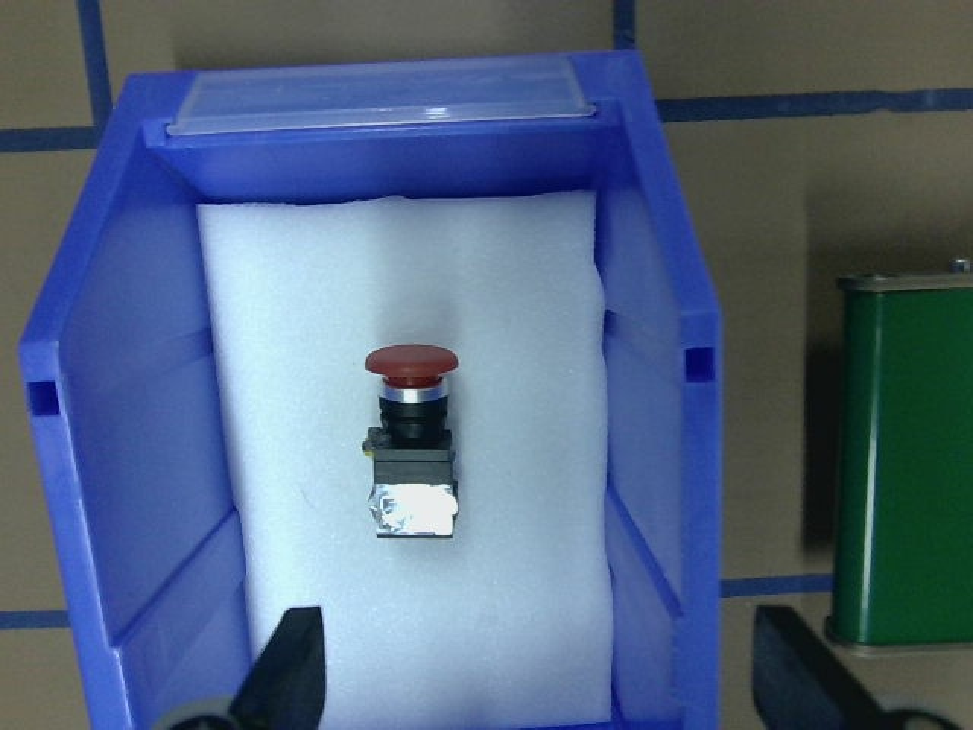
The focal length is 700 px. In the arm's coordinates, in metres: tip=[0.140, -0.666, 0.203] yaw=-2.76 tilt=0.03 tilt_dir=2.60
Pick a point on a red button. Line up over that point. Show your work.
Red button: at (411, 365)
Spot straight below the gripper: (513, 446)
Gap right in the picture ≈ -0.041 m
Gap up in the picture ≈ 0.043 m
Picture right, in the arm's axes = (cos(yaw), sin(yaw)) = (cos(-2.76), sin(-2.76)) = (-0.928, -0.372)
Picture up, in the arm's axes = (-sin(yaw), cos(yaw)) = (0.372, -0.928)
Move = gap right × picture right + gap up × picture up = -0.041 × (-0.928, -0.372) + 0.043 × (0.372, -0.928) = (0.054, -0.025) m
New position = tip + move = (0.140, -0.666) + (0.054, -0.025) = (0.194, -0.691) m
Distance to move = √(0.054² + (-0.025)²) = 0.060 m
Already lined up (within 0.02 m)? 0.060 ≥ 0.02, so no
